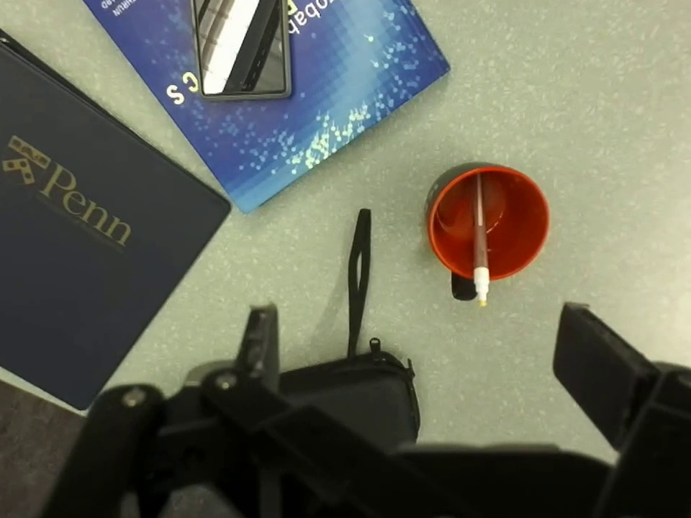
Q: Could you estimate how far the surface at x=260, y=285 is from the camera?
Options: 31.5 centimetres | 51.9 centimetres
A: 51.9 centimetres
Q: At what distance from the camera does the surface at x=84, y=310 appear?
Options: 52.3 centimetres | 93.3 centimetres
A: 52.3 centimetres
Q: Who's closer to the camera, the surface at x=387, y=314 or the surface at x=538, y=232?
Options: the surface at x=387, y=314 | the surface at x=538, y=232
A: the surface at x=538, y=232
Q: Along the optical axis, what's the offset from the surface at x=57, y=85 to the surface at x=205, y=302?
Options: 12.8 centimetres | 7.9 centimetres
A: 7.9 centimetres
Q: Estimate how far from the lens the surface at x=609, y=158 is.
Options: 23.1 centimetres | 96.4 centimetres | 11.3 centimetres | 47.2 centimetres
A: 47.2 centimetres
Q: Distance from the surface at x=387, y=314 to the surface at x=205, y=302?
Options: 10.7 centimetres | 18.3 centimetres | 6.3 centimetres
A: 18.3 centimetres
